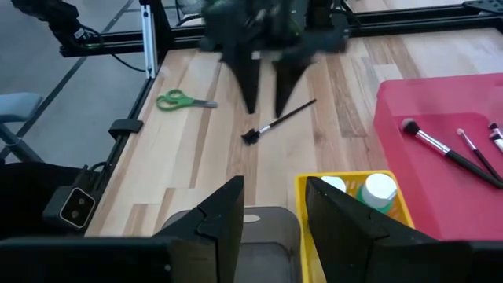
- Is the yellow basket located at <354, 178> closest to the right or left edge of the photo?
- Right.
- After mirroring the image left-to-right, on which side of the gripper, right or left, would the handle located at <453, 156> sit?
- Left.
